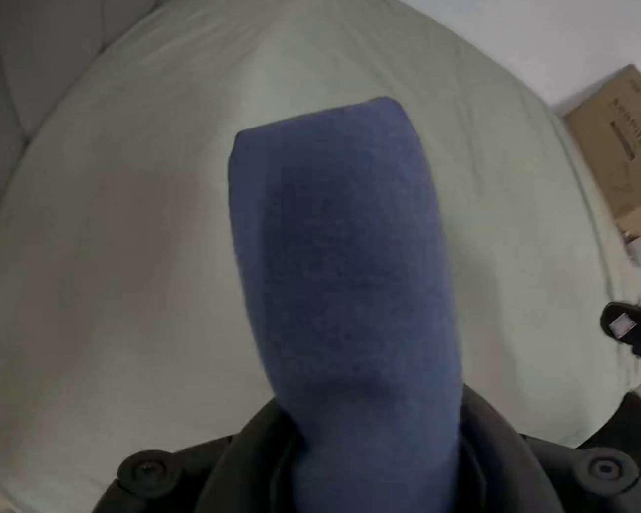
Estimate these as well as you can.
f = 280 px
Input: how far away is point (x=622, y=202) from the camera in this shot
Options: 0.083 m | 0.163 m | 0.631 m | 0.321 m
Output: 0.631 m
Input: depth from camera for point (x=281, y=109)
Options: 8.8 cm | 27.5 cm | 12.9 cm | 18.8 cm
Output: 27.5 cm
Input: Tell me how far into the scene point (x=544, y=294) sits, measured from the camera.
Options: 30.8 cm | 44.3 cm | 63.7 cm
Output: 30.8 cm
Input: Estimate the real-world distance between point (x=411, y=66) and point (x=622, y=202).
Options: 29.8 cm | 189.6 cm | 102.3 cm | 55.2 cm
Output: 102.3 cm
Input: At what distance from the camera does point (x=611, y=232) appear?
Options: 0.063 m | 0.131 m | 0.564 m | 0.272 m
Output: 0.564 m
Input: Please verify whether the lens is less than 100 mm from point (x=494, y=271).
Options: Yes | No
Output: No
